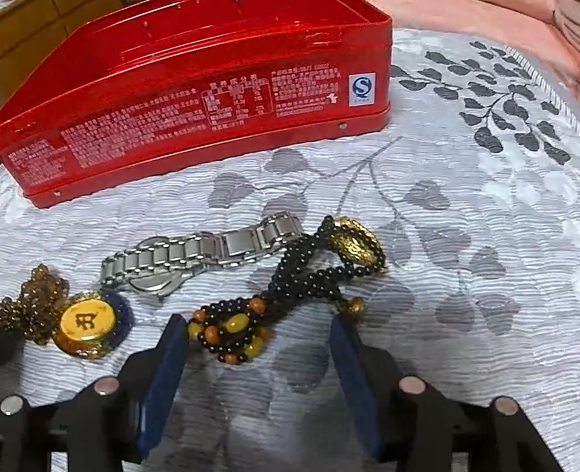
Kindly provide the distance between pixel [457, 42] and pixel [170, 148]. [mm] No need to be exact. 301 mm
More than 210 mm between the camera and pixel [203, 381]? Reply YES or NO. NO
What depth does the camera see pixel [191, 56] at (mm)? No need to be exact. 133 mm
